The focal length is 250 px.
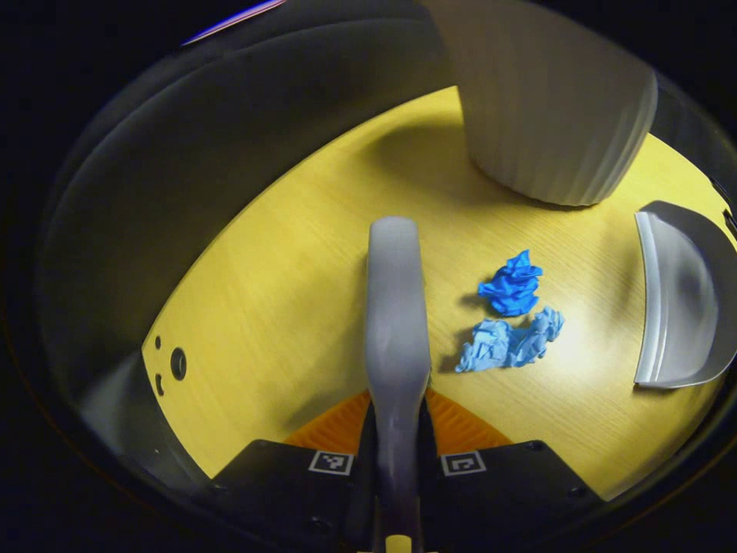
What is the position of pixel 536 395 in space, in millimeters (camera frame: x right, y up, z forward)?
(114, -96, 122)

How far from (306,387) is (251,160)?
1.159ft

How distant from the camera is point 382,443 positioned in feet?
0.300

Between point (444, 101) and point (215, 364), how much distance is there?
616 mm

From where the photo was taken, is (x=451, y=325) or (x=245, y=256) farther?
(x=245, y=256)

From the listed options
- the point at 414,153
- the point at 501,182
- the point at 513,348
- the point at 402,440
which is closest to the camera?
the point at 402,440

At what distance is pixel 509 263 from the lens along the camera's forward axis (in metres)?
0.146

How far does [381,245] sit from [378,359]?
0.079 meters

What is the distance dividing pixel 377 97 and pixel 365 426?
52.2 centimetres

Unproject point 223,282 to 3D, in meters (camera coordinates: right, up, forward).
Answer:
(-0.192, -0.007, 0.284)

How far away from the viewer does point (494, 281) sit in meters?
0.153

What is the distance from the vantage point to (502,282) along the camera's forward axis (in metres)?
0.147

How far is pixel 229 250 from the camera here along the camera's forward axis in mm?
311

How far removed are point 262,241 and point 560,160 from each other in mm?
329

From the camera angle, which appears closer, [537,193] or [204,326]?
[537,193]

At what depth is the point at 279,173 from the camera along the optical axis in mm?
360

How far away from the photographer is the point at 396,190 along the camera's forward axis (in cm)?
25.5

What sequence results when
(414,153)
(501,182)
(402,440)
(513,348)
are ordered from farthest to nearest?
(414,153) > (501,182) > (513,348) > (402,440)

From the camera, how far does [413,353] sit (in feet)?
0.373

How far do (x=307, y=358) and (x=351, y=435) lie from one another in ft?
0.383

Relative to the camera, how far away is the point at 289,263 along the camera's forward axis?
0.836 feet

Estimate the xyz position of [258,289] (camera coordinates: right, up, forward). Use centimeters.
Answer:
(-12.3, -1.6, 25.3)

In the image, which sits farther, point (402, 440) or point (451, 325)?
point (451, 325)
